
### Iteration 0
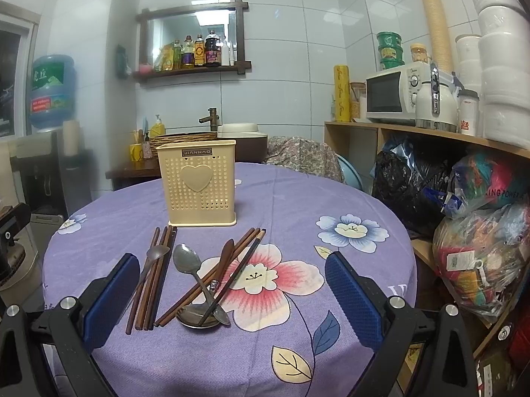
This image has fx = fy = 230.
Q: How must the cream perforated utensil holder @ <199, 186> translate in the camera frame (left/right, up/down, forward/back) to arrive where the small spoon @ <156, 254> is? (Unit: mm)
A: 55 millimetres to the left, then 102 millimetres down, then 87 millimetres back.

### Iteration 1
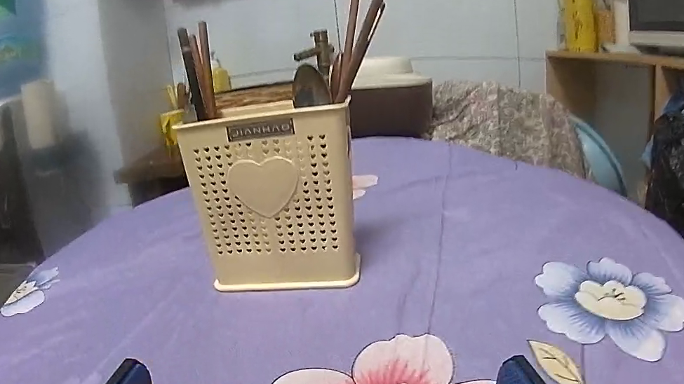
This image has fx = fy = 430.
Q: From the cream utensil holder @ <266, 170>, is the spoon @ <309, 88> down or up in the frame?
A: Up.
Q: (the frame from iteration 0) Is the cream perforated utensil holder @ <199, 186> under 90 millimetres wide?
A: No.
